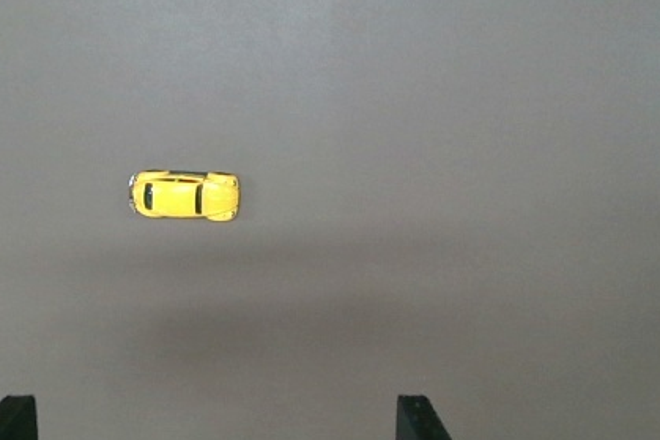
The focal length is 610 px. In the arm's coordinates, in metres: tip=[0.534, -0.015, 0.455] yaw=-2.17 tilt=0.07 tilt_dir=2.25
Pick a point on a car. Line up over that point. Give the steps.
Car: pixel (159, 193)
Spot straight below the gripper: (256, 168)
Gap right in the image ≈ -0.092 m
Gap up in the image ≈ -0.018 m
Image right, in the arm's axes = (cos(yaw), sin(yaw)) = (cos(-2.17), sin(-2.17)) = (-0.564, -0.826)
Image up, in the arm's axes = (-sin(yaw), cos(yaw)) = (0.826, -0.564)
Move = gap right × image right + gap up × image up = -0.092 × (-0.564, -0.826) + (-0.018) × (0.826, -0.564) = (0.037, 0.086) m
Target = tip + move = (0.534, -0.015) + (0.037, 0.086) = (0.571, 0.071) m
Length of the move = √(0.037² + 0.086²) = 0.094 m
Already lined up (within 0.02 m)? 0.094 ≥ 0.02, so no
